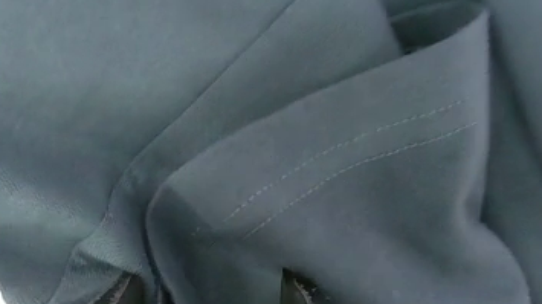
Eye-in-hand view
<question>To get my fingers lined up with the fabric at <365, 66>, which way and how far do I move sideways (centimetres)?</question>
<answer>My estimate is 3.6 centimetres right.</answer>
<question>By how much should the gripper move forward to bring its tips level with the fabric at <365, 66> (centimetres)?</question>
<answer>3.2 centimetres more.</answer>
